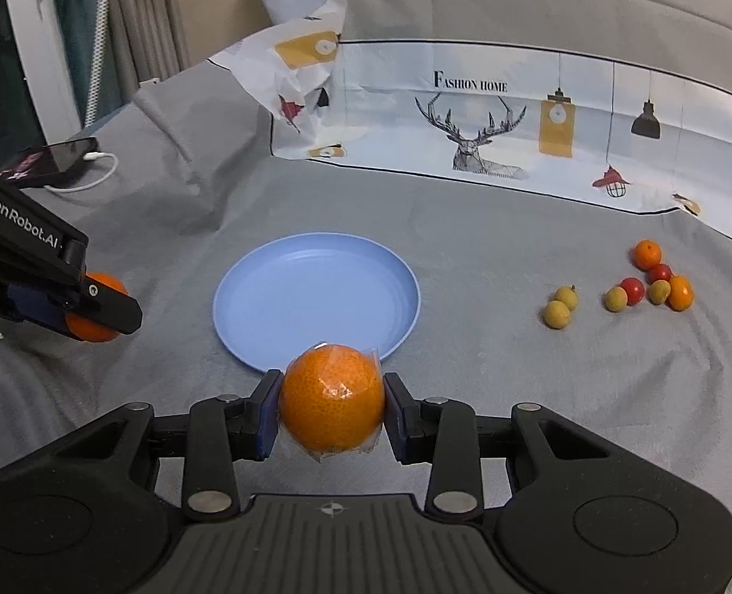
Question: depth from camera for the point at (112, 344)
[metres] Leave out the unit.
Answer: 0.35

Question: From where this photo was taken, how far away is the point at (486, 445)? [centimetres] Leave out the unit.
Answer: 9

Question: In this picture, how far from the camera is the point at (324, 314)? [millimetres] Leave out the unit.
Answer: 398

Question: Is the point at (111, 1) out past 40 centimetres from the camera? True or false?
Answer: true

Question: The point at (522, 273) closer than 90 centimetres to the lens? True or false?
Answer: true

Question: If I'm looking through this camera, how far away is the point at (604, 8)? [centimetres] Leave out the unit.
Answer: 47

